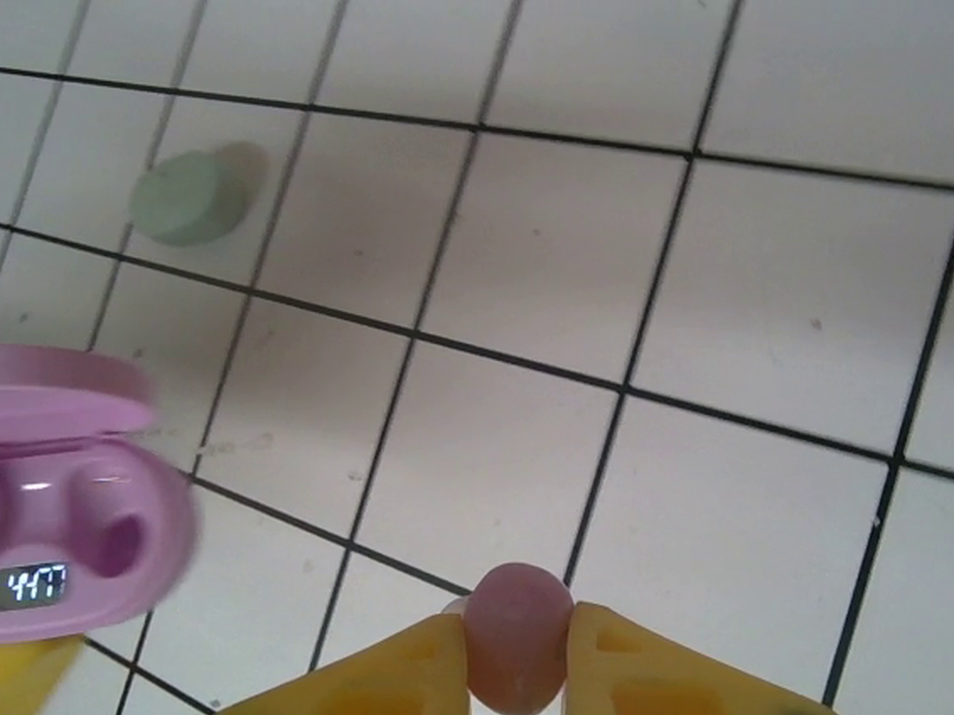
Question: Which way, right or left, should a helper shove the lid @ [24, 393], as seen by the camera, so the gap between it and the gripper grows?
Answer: Left

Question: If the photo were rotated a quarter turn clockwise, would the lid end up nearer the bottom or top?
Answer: Top

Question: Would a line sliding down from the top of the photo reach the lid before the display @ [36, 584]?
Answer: Yes

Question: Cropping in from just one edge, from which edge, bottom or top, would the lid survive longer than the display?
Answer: Bottom

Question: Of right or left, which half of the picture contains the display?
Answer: Left

